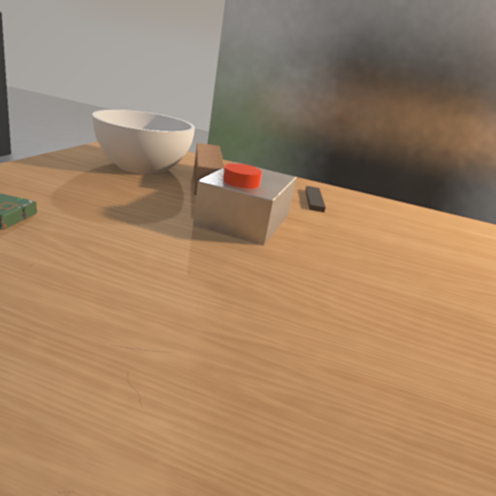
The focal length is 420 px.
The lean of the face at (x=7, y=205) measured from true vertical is 90 degrees.
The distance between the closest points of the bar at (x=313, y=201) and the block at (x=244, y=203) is 3.1 centimetres.
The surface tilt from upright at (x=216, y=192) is 0 degrees.
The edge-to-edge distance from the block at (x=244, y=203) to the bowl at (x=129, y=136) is 5.9 centimetres.
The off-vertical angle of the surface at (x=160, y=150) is 17 degrees.
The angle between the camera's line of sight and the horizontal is 25 degrees.
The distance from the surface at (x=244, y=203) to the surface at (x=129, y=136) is 13.9 centimetres.
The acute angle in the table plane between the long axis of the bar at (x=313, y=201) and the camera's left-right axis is 87 degrees.
